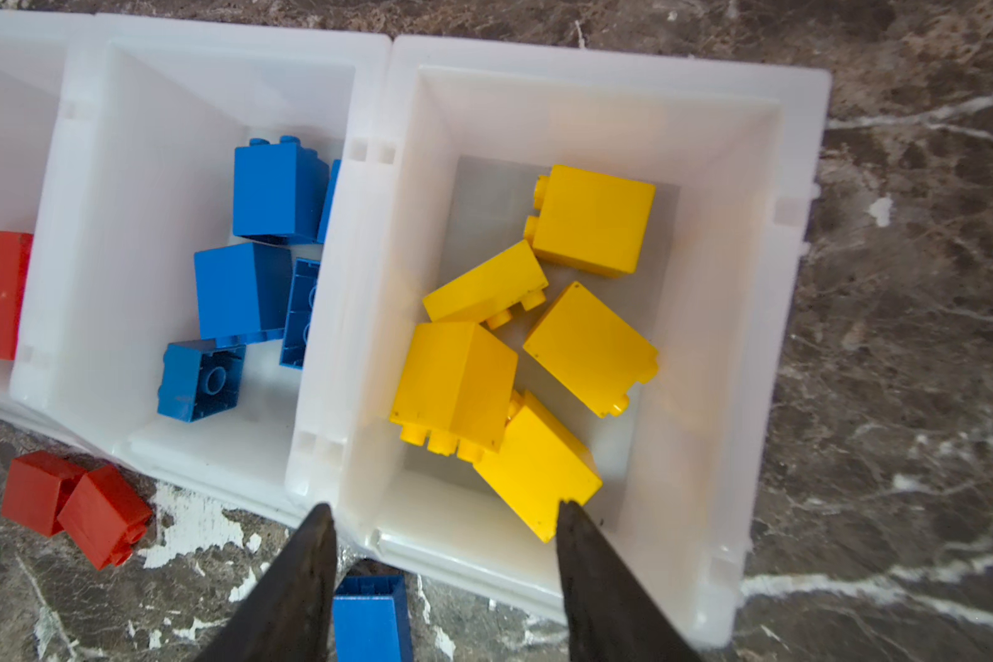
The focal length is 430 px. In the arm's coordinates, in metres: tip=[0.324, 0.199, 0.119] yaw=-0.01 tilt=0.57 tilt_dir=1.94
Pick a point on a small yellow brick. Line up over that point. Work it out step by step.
Small yellow brick: pixel (507, 280)
Spot straight below the gripper: (478, 444)
Offset right in the picture ≈ 0.010 m
Offset up in the picture ≈ 0.056 m
Picture right, in the arm's axes = (cos(yaw), sin(yaw)) = (cos(-0.01), sin(-0.01)) = (1.000, -0.010)
Picture up, in the arm's axes = (-sin(yaw), cos(yaw)) = (0.010, 1.000)
Move = offset right · picture right + offset up · picture up = 0.010 · (1.000, -0.010) + 0.056 · (0.010, 1.000) = (0.011, 0.056) m
New position = tip + move = (0.324, 0.199) + (0.011, 0.056) = (0.335, 0.255) m
Length of the move = √(0.011² + 0.056²) = 0.057 m
Lined up to begin with (within 0.02 m)? 0.057 ≥ 0.02, so no
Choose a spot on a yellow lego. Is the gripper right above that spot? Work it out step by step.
Yellow lego: pixel (587, 228)
Spot straight below the gripper: (478, 444)
Offset right in the picture ≈ 0.040 m
Offset up in the picture ≈ 0.074 m
Picture right, in the arm's axes = (cos(yaw), sin(yaw)) = (cos(-0.01), sin(-0.01)) = (1.000, -0.010)
Picture up, in the arm's axes = (-sin(yaw), cos(yaw)) = (0.010, 1.000)
Move = offset right · picture right + offset up · picture up = 0.040 · (1.000, -0.010) + 0.074 · (0.010, 1.000) = (0.041, 0.074) m
New position = tip + move = (0.324, 0.199) + (0.041, 0.074) = (0.365, 0.273) m
Length of the move = √(0.041² + 0.074²) = 0.085 m
Lined up (within 0.02 m)? 0.085 ≥ 0.02, so no
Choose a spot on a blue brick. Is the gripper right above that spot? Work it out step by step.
Blue brick: pixel (280, 175)
Spot straight below the gripper: (478, 444)
Offset right in the picture ≈ -0.089 m
Offset up in the picture ≈ 0.102 m
Picture right, in the arm's axes = (cos(yaw), sin(yaw)) = (cos(-0.01), sin(-0.01)) = (1.000, -0.010)
Picture up, in the arm's axes = (-sin(yaw), cos(yaw)) = (0.010, 1.000)
Move = offset right · picture right + offset up · picture up = -0.089 · (1.000, -0.010) + 0.102 · (0.010, 1.000) = (-0.088, 0.103) m
New position = tip + move = (0.324, 0.199) + (-0.088, 0.103) = (0.236, 0.302) m
Length of the move = √((-0.088)² + 0.103²) = 0.135 m
Lined up (within 0.02 m)? 0.135 ≥ 0.02, so no
